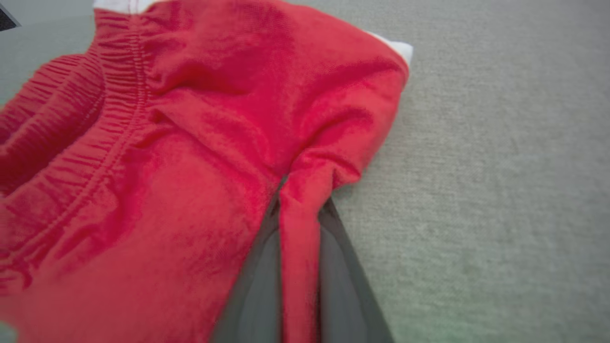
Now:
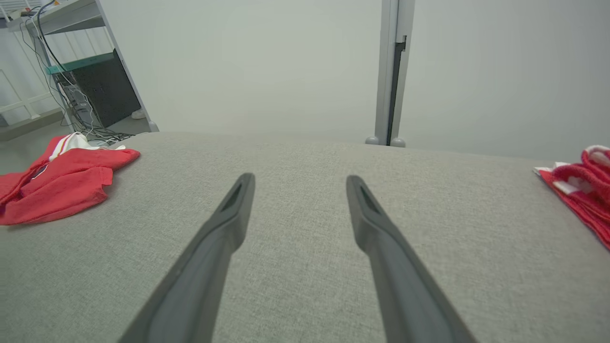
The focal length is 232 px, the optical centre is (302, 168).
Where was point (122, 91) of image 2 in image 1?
out of view
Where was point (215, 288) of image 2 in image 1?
on the gripper
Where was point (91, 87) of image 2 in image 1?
out of view
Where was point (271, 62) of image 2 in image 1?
out of view
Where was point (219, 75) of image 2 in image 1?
out of view
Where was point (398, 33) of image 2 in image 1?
out of view
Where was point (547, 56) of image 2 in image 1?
out of view
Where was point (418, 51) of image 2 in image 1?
out of view
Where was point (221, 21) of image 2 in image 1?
out of view
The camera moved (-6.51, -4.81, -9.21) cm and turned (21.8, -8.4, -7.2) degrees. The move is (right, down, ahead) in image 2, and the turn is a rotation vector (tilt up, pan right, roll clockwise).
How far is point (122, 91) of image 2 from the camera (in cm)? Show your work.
Same point in image 1: out of view, so can't triangulate
Estimated depth ≈ 183.0 cm
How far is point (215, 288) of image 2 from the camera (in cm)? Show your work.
Same point in image 1: it moves with the camera, so can't triangulate
Estimated depth ≈ 6.4 cm
